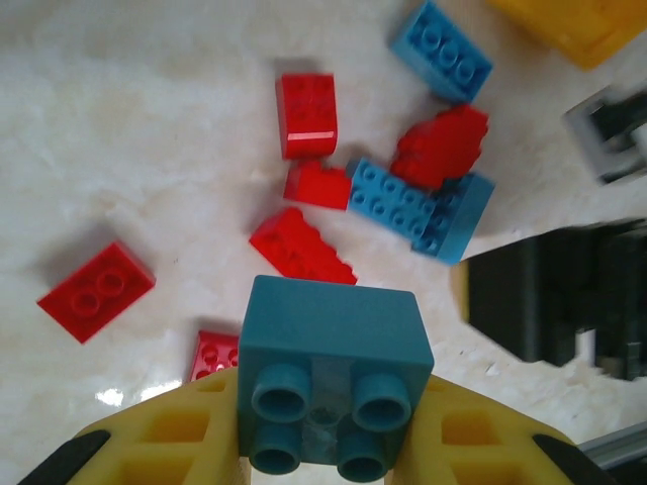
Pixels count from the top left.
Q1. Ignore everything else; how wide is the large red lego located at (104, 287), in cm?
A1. That'd be about 3.1 centimeters.

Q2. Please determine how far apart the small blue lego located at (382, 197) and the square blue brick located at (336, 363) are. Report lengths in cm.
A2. It comes to 20.1 centimeters.

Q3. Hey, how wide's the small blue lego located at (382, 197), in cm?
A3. The small blue lego located at (382, 197): about 3.0 centimeters.

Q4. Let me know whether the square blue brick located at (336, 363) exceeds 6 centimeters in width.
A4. no

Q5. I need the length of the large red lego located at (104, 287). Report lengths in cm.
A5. Best guess, 5.0 centimeters.

